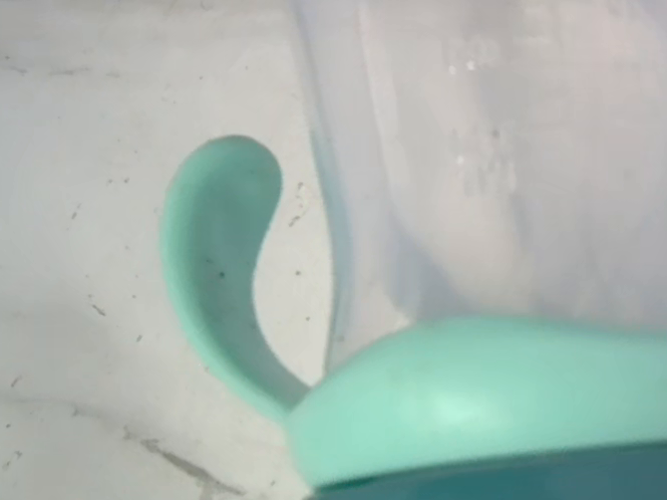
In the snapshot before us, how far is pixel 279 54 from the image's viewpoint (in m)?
0.20

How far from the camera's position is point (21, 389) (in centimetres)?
21.2

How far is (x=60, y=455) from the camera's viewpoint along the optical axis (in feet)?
0.64

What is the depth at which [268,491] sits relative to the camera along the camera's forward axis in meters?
0.16

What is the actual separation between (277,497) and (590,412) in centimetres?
10.9

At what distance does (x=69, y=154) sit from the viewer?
239 mm

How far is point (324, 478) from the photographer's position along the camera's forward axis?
7.6 centimetres

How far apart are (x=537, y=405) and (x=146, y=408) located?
0.14 m

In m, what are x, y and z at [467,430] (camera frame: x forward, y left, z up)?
(0.063, -0.013, -0.016)

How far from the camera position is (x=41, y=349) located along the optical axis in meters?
0.21

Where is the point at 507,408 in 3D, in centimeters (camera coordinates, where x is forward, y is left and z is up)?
(6.1, -1.6, -1.4)

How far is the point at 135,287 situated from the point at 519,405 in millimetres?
156

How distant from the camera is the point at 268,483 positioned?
0.518 ft

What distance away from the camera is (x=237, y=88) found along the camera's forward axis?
0.21 m

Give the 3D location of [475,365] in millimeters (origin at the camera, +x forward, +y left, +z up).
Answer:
(64, -14, -10)
